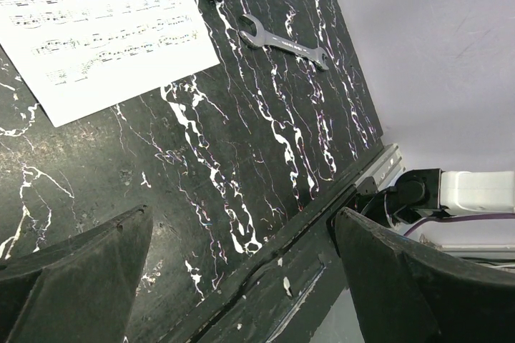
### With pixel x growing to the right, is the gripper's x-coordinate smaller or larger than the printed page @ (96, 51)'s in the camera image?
Larger

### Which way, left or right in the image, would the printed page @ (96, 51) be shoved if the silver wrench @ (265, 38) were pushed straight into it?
Left

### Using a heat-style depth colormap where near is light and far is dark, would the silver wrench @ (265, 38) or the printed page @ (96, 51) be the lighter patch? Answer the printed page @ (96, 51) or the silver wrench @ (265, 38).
The printed page

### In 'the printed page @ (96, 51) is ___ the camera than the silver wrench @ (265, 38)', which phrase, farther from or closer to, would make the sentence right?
Closer to

